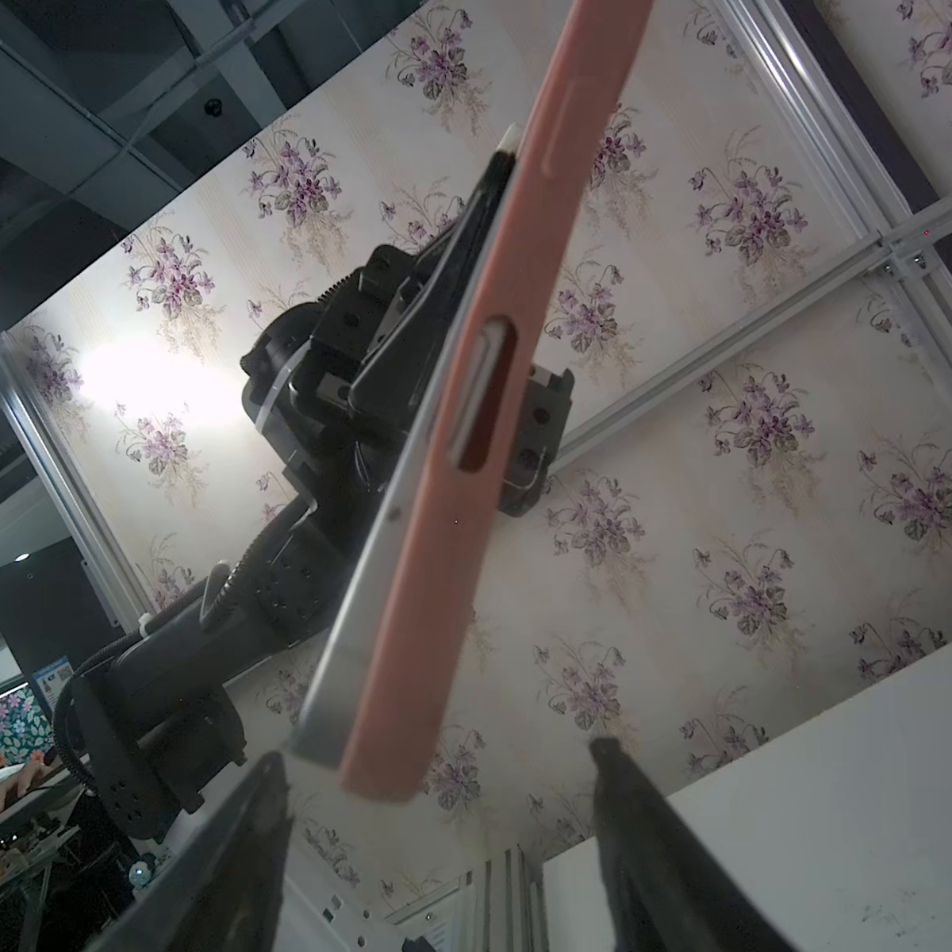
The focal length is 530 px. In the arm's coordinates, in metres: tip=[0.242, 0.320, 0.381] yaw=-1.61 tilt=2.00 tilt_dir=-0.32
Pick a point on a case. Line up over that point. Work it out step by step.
Case: at (446, 535)
Where the gripper would land: below the picture
Error right in the picture ≈ 0.023 m
Error up in the picture ≈ -0.027 m (measured parallel to the ground, though from here the point appears above the landing spot)
Picture right, in the arm's axes = (cos(yaw), sin(yaw)) = (cos(-1.61), sin(-1.61)) = (-0.039, -0.999)
Picture up, in the arm's axes = (-sin(yaw), cos(yaw)) = (0.999, -0.039)
Move = error right × picture right + error up × picture up = 0.023 × (-0.039, -0.999) + (-0.027) × (0.999, -0.039) = (-0.028, -0.022) m
Goal = tip + move = (0.242, 0.320) + (-0.028, -0.022) = (0.214, 0.298) m
Length of the move = √((-0.028)² + (-0.022)²) = 0.036 m
Lined up before moving (within 0.02 m)? 0.036 ≥ 0.02, so no
